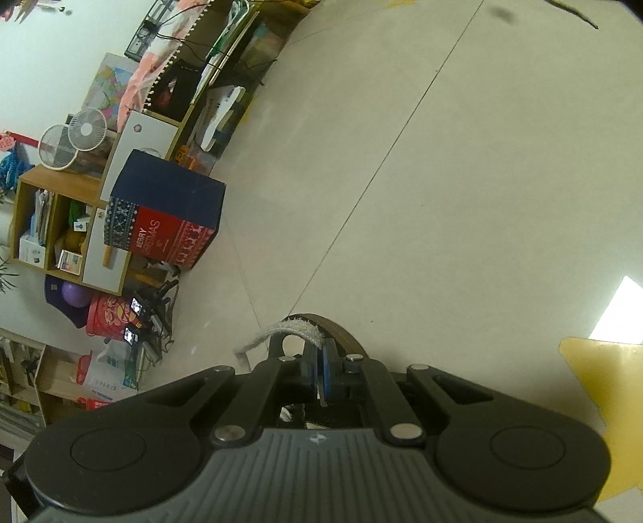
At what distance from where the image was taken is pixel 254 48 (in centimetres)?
87.6

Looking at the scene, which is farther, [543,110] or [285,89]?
[285,89]

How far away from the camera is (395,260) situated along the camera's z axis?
255 millimetres

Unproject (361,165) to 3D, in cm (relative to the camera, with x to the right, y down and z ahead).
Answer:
(5.2, -12.5, 33.2)

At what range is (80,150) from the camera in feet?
2.851

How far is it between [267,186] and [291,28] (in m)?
0.931

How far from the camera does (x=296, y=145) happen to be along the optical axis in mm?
492

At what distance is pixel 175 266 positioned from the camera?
39.30 inches

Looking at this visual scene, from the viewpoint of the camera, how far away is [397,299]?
0.242m

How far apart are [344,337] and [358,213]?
13.1 cm

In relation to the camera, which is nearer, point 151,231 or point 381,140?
point 381,140

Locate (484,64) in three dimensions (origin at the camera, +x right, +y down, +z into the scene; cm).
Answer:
(17.1, -21.1, 21.2)

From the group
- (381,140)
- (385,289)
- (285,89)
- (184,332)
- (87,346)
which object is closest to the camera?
(385,289)

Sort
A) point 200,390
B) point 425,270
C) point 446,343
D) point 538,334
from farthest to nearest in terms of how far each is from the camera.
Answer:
point 425,270 → point 446,343 → point 538,334 → point 200,390

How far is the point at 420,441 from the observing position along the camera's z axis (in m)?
0.052

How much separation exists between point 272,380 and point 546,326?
16.2 cm

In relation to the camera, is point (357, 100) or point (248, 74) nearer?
point (357, 100)

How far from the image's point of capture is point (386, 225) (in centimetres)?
27.5

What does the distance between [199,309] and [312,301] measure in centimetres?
44.8

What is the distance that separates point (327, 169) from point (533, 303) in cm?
30.8

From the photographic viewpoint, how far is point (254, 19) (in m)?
0.762

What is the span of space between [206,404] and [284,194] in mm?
432

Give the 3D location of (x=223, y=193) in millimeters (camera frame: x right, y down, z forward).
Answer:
(-262, -221, 790)
